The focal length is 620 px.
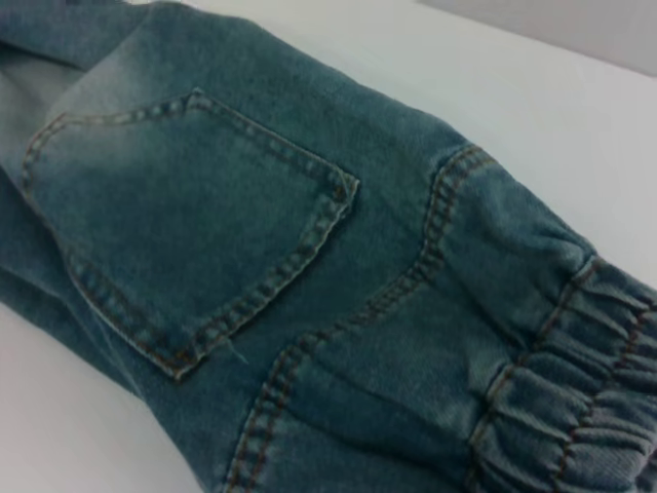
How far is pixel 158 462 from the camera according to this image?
0.799 feet

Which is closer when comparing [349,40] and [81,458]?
[81,458]

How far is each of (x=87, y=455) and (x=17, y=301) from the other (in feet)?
0.27

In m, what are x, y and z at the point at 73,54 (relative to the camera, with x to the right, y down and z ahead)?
(-0.136, -0.100, 0.325)

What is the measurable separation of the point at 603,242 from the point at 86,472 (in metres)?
0.23

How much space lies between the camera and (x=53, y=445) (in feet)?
0.82

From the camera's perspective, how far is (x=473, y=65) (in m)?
0.33

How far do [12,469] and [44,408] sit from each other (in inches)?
1.01

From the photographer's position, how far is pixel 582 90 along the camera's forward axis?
31.8 centimetres

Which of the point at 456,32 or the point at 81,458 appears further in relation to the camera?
the point at 456,32

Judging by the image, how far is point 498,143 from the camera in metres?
0.30

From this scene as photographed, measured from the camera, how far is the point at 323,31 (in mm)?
358

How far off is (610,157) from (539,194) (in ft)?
0.13

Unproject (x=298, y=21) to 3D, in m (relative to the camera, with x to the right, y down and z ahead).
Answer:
(-0.022, -0.132, 0.364)

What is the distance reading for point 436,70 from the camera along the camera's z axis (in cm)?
33.4

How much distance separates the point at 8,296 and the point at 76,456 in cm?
8.5

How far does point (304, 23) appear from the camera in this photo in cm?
36.3

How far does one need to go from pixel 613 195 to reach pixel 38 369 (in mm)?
265

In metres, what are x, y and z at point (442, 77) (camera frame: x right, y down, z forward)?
(0.057, -0.090, 0.331)

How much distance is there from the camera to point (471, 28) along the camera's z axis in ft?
1.14
